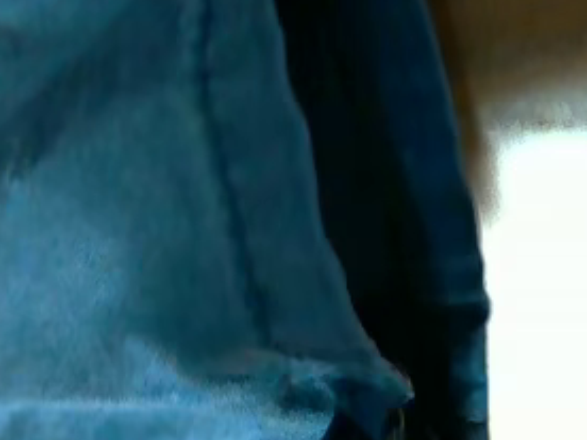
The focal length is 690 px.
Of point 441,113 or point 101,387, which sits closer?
point 441,113

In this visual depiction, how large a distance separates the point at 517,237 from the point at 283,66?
4.7cm

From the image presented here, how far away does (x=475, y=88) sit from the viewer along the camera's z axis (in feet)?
0.331

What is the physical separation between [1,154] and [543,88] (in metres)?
0.094

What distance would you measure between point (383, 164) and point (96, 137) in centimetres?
4.9

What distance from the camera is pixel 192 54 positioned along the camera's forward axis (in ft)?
0.362

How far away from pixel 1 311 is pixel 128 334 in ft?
0.095

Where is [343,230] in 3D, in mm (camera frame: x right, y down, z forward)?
(9, 2, 118)

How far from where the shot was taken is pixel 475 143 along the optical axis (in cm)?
10.6

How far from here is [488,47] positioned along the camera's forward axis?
97mm

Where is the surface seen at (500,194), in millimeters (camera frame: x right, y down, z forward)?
(34, -4, 109)

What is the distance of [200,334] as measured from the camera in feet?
0.440

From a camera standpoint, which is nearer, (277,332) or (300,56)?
(300,56)

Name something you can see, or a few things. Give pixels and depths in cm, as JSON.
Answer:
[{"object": "hem", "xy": [283, 234], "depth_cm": 12.1}]

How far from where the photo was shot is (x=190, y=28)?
0.109 metres

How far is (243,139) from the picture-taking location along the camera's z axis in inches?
4.54

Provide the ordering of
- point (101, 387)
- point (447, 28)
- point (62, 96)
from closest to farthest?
point (447, 28) < point (62, 96) < point (101, 387)

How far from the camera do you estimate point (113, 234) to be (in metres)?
0.130
